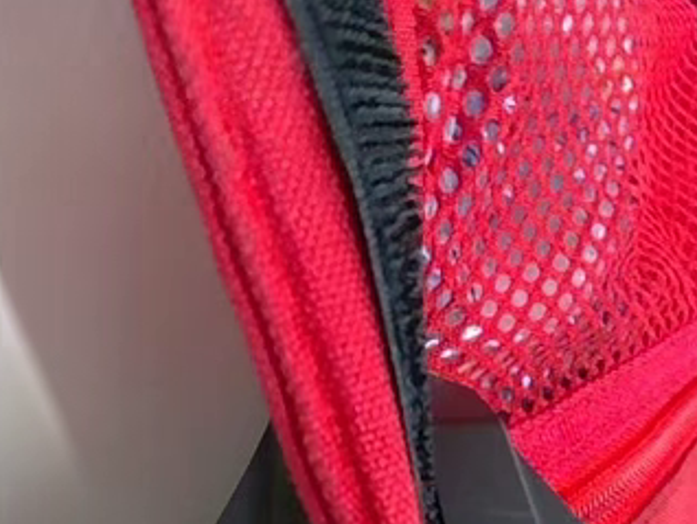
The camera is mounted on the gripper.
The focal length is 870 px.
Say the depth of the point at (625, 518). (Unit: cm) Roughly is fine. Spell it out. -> eleven centimetres
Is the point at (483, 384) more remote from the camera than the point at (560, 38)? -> no
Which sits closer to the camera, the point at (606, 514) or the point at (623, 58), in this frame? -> the point at (606, 514)
